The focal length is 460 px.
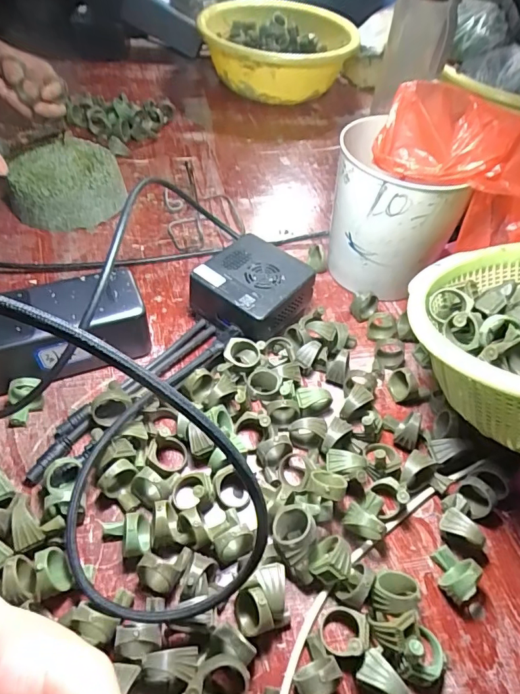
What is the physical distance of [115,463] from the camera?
27.9cm

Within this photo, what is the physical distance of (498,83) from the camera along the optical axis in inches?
23.72

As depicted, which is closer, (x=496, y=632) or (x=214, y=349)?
(x=496, y=632)

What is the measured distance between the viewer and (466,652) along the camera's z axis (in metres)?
0.253

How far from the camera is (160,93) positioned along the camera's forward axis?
623mm

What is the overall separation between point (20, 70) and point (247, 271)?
1.082 ft

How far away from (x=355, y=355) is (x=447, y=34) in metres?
0.442

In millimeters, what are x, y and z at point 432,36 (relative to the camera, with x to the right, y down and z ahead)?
(207, -374, 559)

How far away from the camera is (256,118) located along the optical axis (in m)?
0.650

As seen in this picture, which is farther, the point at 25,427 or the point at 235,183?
the point at 235,183

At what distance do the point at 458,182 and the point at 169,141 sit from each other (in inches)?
14.47

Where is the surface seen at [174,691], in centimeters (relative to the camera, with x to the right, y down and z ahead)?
(-4.2, 16.9, 22.7)

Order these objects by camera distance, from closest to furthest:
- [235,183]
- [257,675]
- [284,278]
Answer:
[257,675], [284,278], [235,183]

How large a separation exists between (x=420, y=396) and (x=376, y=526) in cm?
12.0

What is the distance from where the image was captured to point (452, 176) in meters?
0.341

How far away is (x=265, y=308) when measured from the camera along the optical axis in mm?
339

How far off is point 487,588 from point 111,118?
1.920 feet

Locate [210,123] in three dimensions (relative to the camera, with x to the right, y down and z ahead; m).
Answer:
(-0.065, -0.298, 0.618)

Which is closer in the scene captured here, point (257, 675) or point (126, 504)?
point (257, 675)

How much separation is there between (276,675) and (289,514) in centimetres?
7.9

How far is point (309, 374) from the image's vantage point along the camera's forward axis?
0.365m

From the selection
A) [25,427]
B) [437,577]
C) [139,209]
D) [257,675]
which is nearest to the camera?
[257,675]

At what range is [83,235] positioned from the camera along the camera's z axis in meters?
0.444
